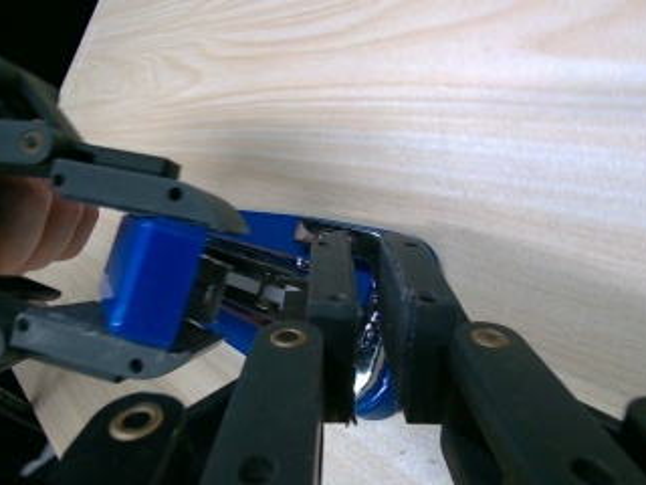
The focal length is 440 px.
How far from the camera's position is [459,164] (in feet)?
0.460

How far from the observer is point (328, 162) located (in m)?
0.178

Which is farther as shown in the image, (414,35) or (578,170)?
(414,35)

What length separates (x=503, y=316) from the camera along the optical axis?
119mm

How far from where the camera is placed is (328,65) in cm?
19.6

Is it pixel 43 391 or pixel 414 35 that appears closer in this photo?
pixel 414 35

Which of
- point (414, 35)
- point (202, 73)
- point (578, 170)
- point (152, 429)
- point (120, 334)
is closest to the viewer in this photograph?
point (152, 429)

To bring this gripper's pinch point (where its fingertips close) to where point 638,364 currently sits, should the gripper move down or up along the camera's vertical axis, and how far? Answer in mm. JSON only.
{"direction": "down", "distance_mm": 21}

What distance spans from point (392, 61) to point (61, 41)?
49.3 cm

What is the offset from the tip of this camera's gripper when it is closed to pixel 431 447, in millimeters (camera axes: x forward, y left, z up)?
(9, -20, -50)

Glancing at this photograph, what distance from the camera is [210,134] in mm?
245

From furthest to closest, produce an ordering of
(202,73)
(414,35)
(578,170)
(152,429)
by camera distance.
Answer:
1. (202,73)
2. (414,35)
3. (578,170)
4. (152,429)

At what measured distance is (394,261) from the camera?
0.269 feet

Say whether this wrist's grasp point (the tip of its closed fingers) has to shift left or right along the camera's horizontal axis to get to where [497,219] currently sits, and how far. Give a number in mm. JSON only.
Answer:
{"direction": "right", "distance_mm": 41}

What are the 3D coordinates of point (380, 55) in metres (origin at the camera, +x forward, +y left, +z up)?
(0.177, -0.023, 0.076)

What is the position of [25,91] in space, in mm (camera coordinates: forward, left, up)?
(105, 72, 36)

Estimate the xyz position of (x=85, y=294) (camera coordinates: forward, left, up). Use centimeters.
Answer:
(28.9, 15.6, -3.4)

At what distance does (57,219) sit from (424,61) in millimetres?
148

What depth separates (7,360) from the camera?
0.100 m

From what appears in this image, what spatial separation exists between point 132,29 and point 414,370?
417 millimetres

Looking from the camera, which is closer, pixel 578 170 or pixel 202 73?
pixel 578 170

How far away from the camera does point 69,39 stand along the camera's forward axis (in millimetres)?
507

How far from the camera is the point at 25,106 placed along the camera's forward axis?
0.354 feet

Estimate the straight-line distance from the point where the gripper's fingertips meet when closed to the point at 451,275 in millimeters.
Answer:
35

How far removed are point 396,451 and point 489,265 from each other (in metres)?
0.060

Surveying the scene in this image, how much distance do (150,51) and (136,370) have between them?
315 mm

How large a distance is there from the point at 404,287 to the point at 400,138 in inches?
3.88
